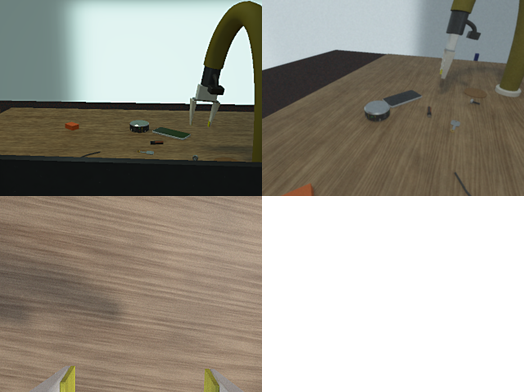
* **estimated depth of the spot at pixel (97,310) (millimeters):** 229
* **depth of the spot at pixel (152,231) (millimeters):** 217
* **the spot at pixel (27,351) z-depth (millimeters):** 234
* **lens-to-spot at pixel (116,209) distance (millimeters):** 212
